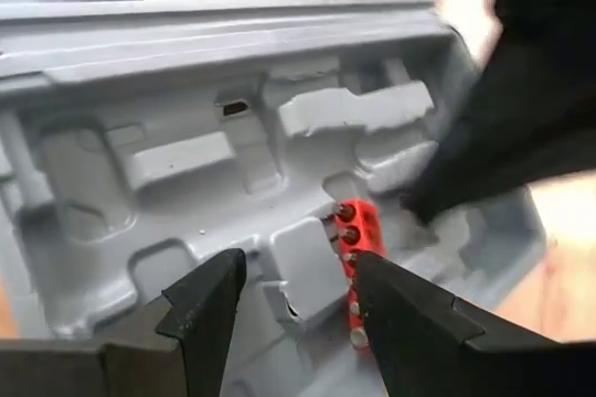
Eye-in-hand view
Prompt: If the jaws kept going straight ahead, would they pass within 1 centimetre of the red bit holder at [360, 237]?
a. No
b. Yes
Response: a.

